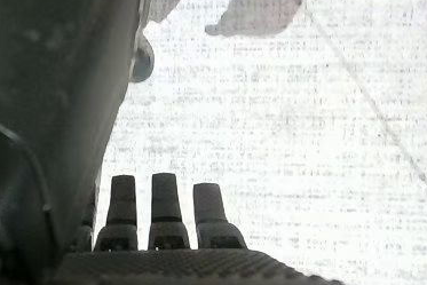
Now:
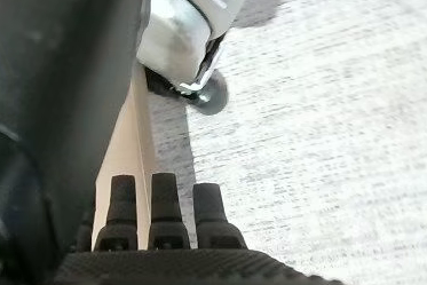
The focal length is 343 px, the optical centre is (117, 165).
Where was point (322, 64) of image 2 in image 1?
[237, 63]
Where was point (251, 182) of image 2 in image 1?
[152, 153]
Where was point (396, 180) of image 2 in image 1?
[267, 178]
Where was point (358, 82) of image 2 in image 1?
[261, 88]
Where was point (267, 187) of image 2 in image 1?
[164, 160]
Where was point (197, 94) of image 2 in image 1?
hidden
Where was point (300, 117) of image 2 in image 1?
[207, 105]
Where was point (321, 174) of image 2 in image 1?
[210, 160]
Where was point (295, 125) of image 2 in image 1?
[201, 111]
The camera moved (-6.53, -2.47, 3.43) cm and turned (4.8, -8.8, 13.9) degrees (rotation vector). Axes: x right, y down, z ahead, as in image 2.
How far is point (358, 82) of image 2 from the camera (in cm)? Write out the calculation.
Same point in image 1: (261, 88)
Lens distortion: small
Without the rotation = (261, 88) rotated by (-4.8, 8.8, -13.9) degrees = (302, 72)
Disparity in x = 302 − 358 = -56 px
Pixels from centre = 302 − 117 = 185 px
Depth = (focal length × move right − pixels from centre × move ahead) ÷ disparity = (343 × (-6.53) − 185 × 3.43) ÷ (-56) = (-2239.79 − 634.55) ÷ (-56) = -2874.34 ÷ (-56) = 51.3 cm
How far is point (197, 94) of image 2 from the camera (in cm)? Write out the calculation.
Same point in image 1: hidden, so can't triangulate
Depth by eye ≈ 56.9 cm
